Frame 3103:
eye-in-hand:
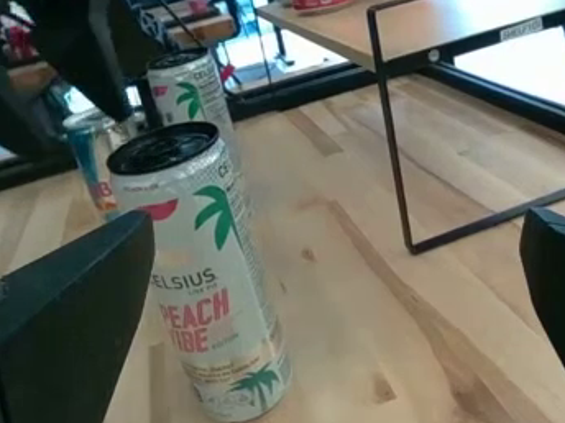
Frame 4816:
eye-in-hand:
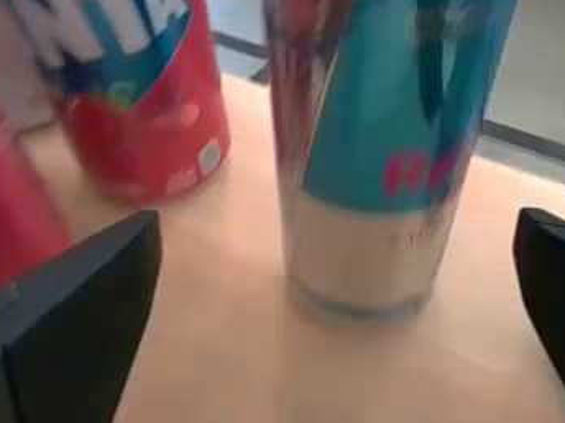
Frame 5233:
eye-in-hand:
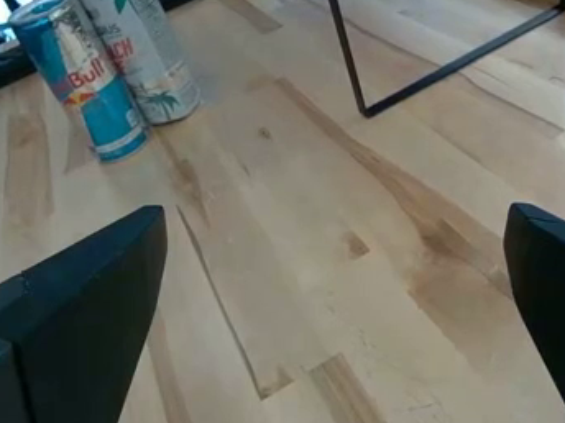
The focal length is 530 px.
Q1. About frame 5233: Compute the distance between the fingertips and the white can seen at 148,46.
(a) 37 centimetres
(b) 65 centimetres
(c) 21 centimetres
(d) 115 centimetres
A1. (a)

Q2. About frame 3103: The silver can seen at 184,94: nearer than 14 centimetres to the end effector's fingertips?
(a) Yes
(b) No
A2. (b)

